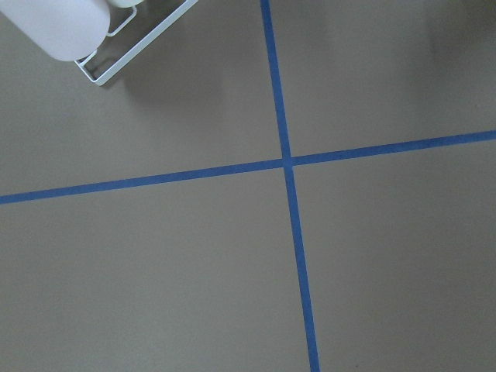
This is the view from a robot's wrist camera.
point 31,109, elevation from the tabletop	0.0cm
